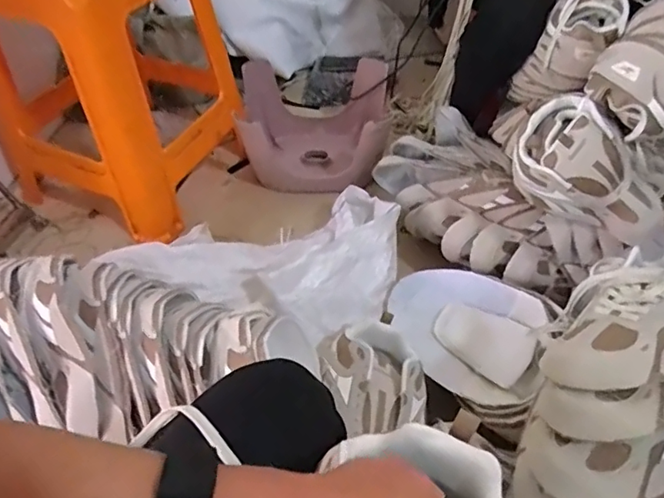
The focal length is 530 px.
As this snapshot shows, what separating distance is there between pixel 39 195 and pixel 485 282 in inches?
35.04

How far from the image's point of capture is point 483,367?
0.772 m

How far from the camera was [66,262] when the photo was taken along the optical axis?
0.668m

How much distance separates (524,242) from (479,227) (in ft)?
0.234

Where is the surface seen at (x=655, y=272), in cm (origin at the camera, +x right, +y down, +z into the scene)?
(35.0, 2.5, 57.9)

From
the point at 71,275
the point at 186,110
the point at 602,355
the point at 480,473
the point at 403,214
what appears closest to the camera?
the point at 480,473

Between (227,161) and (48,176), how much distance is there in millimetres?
348

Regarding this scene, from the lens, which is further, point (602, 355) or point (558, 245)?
point (558, 245)

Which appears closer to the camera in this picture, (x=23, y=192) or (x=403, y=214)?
(x=403, y=214)

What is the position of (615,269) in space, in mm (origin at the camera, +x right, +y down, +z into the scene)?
(322, 24, 609)

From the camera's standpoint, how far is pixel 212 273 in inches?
31.88

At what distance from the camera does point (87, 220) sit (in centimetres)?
100.3

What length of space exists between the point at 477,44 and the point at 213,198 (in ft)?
1.960

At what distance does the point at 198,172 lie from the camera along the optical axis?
110.1 centimetres

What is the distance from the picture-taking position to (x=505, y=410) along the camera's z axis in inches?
26.46

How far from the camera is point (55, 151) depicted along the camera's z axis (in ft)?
3.379

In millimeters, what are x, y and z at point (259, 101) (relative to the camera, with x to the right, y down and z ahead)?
(-158, -321, 1170)

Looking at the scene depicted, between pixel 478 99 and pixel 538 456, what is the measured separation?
73.0 cm

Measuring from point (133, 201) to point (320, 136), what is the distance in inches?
16.24

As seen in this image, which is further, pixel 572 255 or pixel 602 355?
pixel 572 255

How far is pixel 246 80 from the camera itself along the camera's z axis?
114.3 centimetres

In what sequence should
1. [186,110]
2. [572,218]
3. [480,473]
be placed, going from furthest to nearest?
[186,110] > [572,218] > [480,473]

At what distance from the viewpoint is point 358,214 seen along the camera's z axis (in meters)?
0.952
